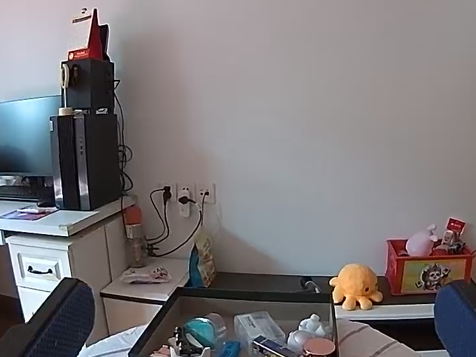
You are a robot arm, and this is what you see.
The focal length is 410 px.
1. Width of the orange plush please. Give it in feet. Answer in JSON.
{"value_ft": 0.5}
2. How far is the red box @ (410, 274) located from the orange plush @ (355, 286), in feet? Answer in JSON.
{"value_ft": 0.8}
3. Tell me the distance from the viewpoint to the red box @ (410, 274). Give it in feet. Answer in JSON.
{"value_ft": 4.7}
4. Camera distance of the orange plush, in feet? Answer in JSON.
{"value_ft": 4.6}
